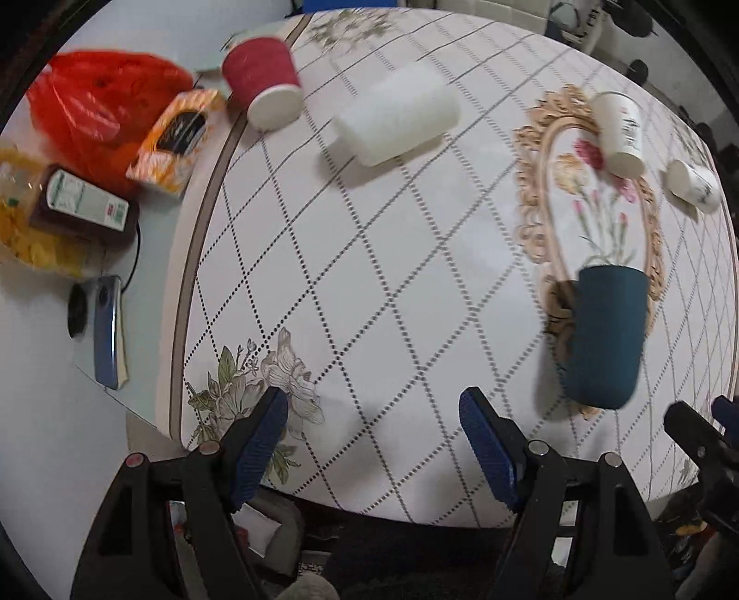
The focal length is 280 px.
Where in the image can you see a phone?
(109, 330)

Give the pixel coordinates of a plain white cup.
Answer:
(400, 113)

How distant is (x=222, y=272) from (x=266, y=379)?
0.568ft

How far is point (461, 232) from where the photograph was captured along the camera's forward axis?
334 millimetres

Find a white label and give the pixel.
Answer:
(86,203)

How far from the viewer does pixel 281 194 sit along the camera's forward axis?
37.2cm

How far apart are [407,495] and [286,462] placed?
6.75 inches

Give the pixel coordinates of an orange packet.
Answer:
(178, 139)

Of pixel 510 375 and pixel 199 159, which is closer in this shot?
pixel 510 375

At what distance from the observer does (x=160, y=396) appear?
0.391 metres

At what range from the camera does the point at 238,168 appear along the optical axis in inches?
15.36

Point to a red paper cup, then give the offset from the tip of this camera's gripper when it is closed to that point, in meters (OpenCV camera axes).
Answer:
(263, 86), offset (-0.155, -0.361, 0.157)

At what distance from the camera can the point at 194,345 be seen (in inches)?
15.02

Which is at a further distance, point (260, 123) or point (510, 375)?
point (260, 123)

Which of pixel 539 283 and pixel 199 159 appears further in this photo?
pixel 199 159

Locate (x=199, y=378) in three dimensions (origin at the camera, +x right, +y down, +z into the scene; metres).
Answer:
(-0.269, 0.101, 0.377)

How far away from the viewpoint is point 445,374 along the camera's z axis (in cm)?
32.7

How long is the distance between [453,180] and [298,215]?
0.216 meters

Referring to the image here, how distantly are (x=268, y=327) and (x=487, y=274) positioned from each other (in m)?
0.291

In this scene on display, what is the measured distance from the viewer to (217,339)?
0.374 meters

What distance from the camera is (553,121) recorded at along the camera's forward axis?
308 mm

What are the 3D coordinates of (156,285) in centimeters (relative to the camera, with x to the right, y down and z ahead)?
(-39.2, -5.2, 40.6)

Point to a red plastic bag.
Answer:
[99,111]
